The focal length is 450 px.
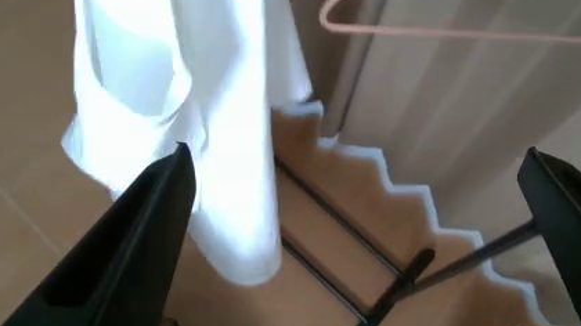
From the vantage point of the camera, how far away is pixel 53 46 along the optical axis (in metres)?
1.341

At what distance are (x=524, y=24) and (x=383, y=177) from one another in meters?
0.648

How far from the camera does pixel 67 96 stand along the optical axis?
1.299 m

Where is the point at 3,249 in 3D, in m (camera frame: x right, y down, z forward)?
(-0.692, 0.211, 1.121)

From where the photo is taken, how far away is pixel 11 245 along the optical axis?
112.7cm

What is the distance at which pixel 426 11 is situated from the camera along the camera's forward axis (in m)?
0.806

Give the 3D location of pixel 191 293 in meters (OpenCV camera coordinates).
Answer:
(-0.244, 0.327, 1.124)

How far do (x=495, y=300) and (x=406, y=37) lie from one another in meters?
0.759

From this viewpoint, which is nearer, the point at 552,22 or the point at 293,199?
the point at 552,22

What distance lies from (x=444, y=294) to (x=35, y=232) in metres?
1.060

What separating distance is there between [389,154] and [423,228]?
23.2 cm

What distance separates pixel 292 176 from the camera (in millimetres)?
1248

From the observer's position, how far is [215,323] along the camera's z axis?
43.50 inches

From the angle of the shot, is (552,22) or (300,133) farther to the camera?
(300,133)

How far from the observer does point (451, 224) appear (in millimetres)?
1266

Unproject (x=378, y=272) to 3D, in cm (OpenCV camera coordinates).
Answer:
(23.8, 29.6, 118.0)

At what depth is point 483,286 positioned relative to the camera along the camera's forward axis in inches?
46.14

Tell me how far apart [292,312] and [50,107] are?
0.858 metres

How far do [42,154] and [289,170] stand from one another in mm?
651

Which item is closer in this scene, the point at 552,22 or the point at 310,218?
the point at 552,22

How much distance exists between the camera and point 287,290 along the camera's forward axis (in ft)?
3.755
